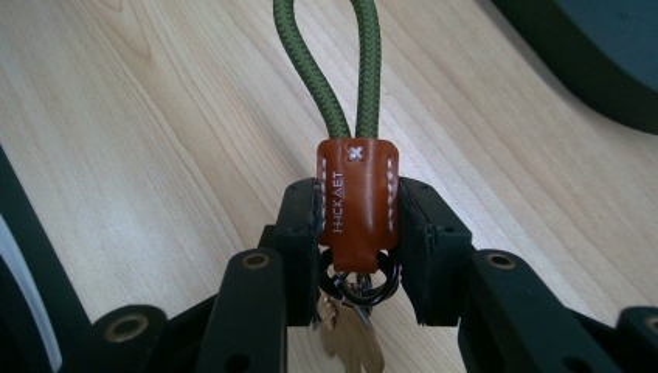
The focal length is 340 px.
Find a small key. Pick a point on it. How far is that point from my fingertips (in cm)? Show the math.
Where the fingertips would meet: at (355, 205), depth ≈ 11.2 cm
Small key: at (348, 338), depth ≈ 16.2 cm
Ahead = object depth − fingertip depth = 16.2 − 11.2 = 5.0 cm
Right of the fingertips ≈ 0.1 cm
Down from the fingertips ≈ 6.6 cm
Total distance = √(ahead² + right² + down²) = √(5.0² + 0.1² + 6.6²) = 8.3 cm
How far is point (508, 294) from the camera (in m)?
0.059
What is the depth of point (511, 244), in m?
0.168
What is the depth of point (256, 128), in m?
0.187
